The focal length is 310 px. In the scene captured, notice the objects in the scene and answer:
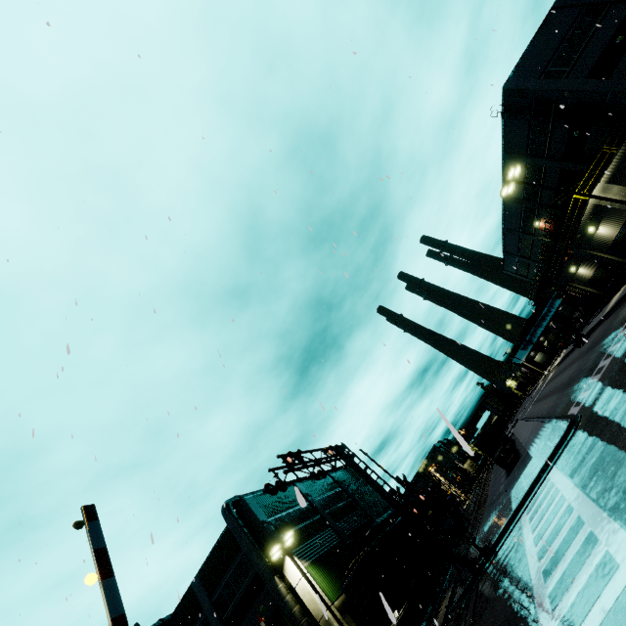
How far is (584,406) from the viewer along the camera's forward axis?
15781 mm

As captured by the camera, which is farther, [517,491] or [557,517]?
[517,491]

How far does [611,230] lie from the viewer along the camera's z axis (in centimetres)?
2378

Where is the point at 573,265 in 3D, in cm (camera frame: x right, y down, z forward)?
(2570, -468, 3086)

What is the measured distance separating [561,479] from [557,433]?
221 inches

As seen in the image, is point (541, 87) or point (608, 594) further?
point (541, 87)

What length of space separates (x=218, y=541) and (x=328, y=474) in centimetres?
1641

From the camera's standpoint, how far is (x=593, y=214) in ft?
76.7

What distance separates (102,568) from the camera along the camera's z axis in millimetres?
5699

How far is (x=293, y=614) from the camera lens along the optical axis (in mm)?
21297

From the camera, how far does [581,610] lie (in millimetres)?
5766

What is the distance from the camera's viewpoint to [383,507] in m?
40.8

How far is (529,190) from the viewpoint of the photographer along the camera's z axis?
121 ft

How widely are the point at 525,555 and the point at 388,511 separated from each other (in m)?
31.2

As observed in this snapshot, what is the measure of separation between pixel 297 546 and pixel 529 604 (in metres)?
22.5

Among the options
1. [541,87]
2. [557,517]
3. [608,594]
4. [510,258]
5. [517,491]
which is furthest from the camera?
[510,258]

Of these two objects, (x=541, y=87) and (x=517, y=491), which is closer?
(x=517, y=491)

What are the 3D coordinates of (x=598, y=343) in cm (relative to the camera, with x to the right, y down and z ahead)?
(2233, 241, 2452)

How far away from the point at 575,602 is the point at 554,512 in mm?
5391

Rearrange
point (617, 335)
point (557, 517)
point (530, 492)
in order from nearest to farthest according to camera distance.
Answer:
point (557, 517) < point (530, 492) < point (617, 335)

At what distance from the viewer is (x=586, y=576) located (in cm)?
629

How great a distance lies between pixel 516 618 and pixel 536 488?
26.4 feet

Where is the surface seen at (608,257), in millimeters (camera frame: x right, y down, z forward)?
(25066, -4682, 26516)
